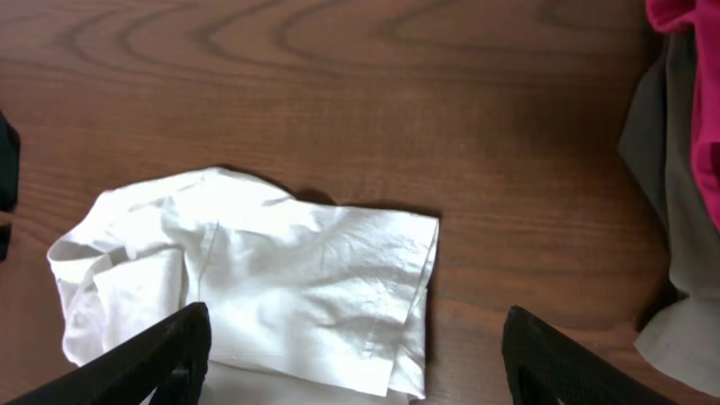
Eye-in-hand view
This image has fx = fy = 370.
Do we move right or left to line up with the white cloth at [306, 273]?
left
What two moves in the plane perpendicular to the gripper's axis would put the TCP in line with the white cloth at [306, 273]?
left by 4 cm; down by 11 cm
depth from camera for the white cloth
~30 cm
